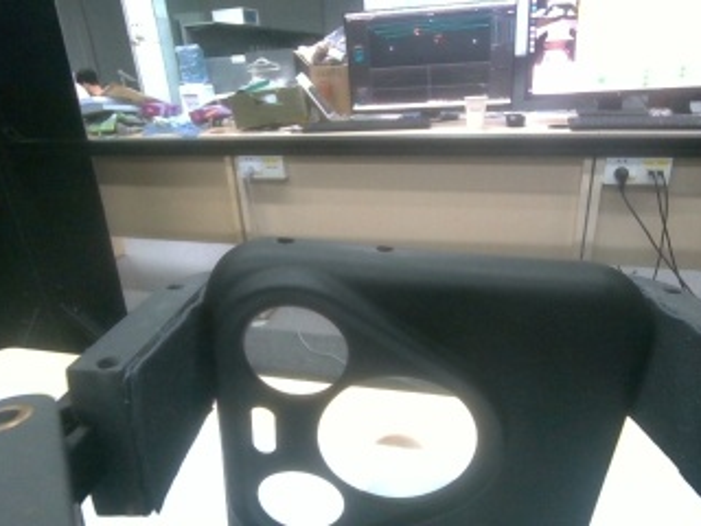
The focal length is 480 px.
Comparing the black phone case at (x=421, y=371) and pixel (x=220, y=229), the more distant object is pixel (x=220, y=229).
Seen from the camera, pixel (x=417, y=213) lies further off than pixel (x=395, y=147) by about 51 centimetres.
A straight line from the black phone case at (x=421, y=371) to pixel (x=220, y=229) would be 185 centimetres long.
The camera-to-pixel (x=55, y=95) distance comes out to 127 centimetres.
